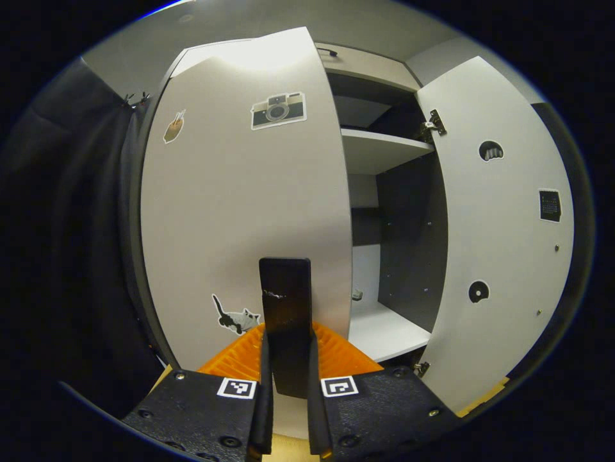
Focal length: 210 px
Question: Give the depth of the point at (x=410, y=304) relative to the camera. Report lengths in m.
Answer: ~0.430m

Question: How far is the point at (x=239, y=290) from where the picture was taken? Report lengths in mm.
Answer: ~176mm

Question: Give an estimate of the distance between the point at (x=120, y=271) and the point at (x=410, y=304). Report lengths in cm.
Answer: ~93.4cm

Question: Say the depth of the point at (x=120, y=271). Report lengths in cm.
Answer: ~49.9cm

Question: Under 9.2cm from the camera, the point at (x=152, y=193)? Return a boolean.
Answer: false

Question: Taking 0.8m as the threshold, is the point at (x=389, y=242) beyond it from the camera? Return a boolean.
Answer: false

